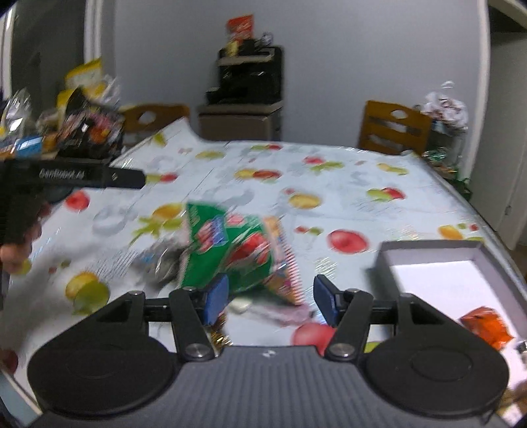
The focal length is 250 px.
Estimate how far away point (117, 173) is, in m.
0.175
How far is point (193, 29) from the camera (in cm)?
123.6
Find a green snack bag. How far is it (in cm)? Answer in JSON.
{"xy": [229, 243], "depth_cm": 21.0}
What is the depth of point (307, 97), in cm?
135.4
